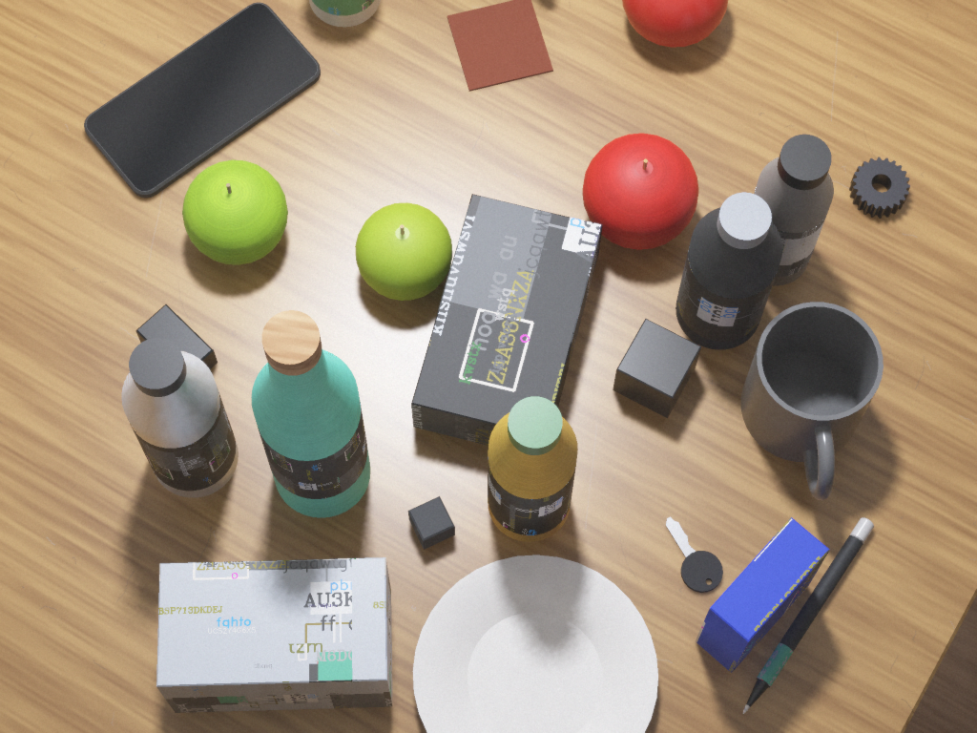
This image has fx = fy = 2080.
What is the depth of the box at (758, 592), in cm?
120.4
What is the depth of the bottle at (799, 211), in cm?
126.8
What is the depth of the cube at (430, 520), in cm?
124.8
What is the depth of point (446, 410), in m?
1.258
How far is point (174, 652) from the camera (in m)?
1.173
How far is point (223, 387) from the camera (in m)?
1.310
